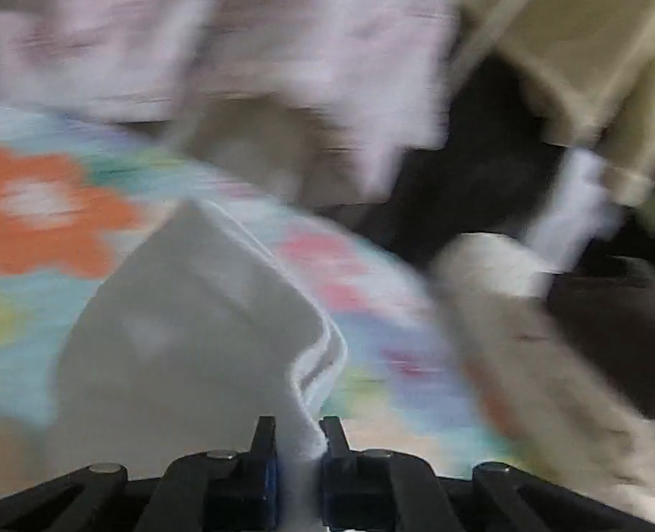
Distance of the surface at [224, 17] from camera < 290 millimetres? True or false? False.
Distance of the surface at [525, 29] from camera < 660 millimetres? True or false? False.
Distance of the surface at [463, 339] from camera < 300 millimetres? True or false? False.
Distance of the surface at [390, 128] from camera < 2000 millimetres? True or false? True.
